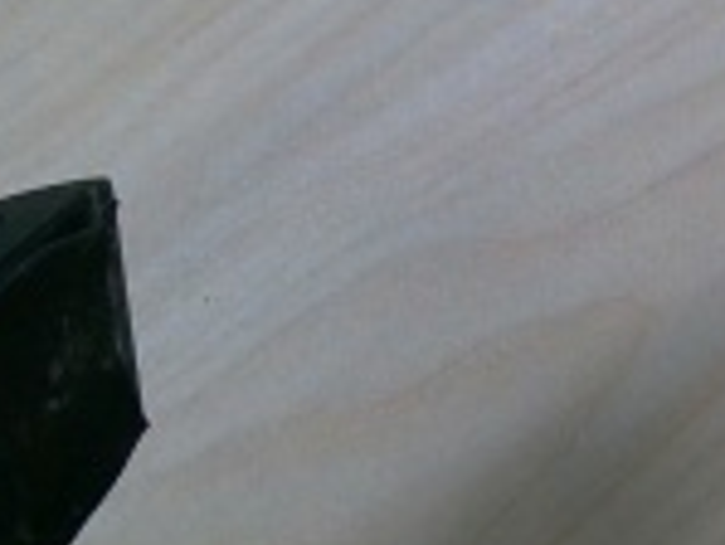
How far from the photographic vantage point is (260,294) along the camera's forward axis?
164mm

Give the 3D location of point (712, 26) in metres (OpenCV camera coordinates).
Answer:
(0.055, -0.039, 0.159)

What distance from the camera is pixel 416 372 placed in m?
0.157

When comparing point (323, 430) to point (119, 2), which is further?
point (119, 2)

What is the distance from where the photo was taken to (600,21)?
163mm

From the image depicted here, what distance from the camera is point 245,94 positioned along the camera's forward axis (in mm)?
171

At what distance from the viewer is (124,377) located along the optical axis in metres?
0.096

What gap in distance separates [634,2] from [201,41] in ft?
0.227

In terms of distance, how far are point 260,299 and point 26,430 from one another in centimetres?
8.1

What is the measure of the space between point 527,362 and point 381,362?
2.1cm

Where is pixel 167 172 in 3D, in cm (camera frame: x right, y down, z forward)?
(-2.9, -1.6, 17.1)

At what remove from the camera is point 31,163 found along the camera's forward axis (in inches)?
6.90

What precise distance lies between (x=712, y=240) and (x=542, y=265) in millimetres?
26

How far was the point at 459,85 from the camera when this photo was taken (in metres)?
0.165

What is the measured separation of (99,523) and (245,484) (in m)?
0.021

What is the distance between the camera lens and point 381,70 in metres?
0.168

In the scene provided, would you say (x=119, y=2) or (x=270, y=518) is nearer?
(x=270, y=518)

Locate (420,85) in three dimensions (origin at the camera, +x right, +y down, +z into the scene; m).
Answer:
(0.010, -0.029, 0.166)

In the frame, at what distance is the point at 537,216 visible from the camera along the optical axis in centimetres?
15.8
